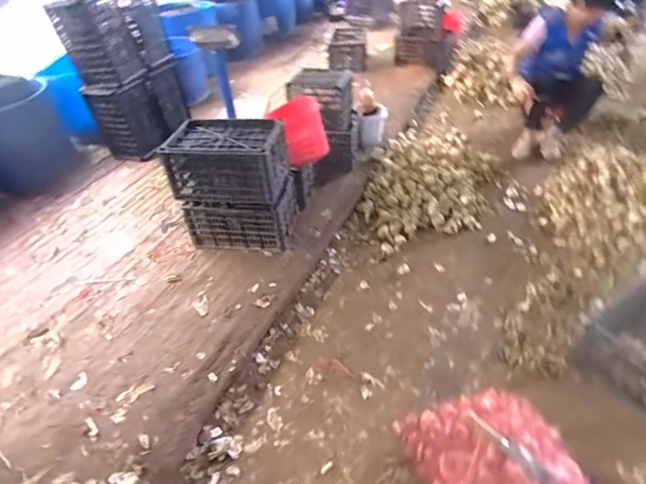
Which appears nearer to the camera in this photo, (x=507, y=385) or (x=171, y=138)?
(x=507, y=385)

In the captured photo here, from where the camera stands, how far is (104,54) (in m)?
2.019

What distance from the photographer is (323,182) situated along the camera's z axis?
2.314 m

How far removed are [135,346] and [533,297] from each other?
1508 mm

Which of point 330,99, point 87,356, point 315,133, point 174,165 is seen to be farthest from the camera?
point 330,99

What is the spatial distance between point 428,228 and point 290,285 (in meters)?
0.797

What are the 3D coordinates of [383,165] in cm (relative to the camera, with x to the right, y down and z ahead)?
(32.8, -41.6, 228.0)

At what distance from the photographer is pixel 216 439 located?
130.6 centimetres

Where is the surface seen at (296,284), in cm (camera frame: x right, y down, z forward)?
(-11.0, 17.4, 172.4)

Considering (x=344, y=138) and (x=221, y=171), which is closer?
(x=221, y=171)

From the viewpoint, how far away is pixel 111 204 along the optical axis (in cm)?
204.6

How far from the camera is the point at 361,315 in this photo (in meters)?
1.653

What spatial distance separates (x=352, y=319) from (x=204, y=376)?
0.580 m

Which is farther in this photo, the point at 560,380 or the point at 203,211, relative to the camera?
the point at 203,211

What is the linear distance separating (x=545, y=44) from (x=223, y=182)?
202.1 cm

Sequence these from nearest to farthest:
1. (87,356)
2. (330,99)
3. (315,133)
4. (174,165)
(87,356)
(174,165)
(315,133)
(330,99)

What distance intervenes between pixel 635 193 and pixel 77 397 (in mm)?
2294

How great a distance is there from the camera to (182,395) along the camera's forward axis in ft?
4.368

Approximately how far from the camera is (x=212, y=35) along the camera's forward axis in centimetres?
208.5

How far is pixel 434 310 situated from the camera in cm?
169.1

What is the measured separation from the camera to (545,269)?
1.831 m

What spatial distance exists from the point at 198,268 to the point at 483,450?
4.013 feet

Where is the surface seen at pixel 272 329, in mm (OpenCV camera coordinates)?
(-191, 330, 1584)
